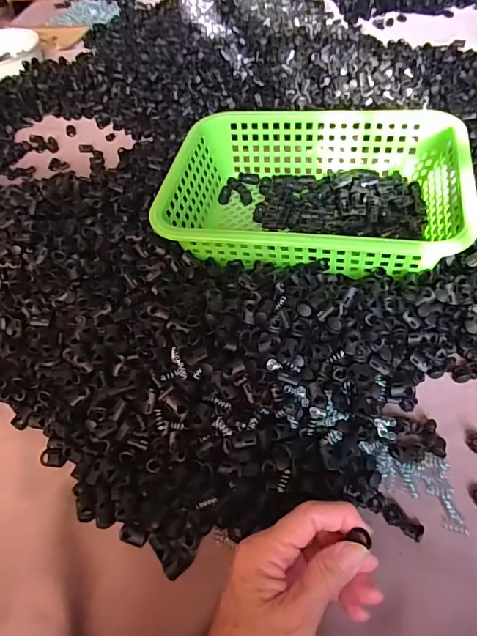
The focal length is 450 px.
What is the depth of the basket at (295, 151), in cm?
47.7
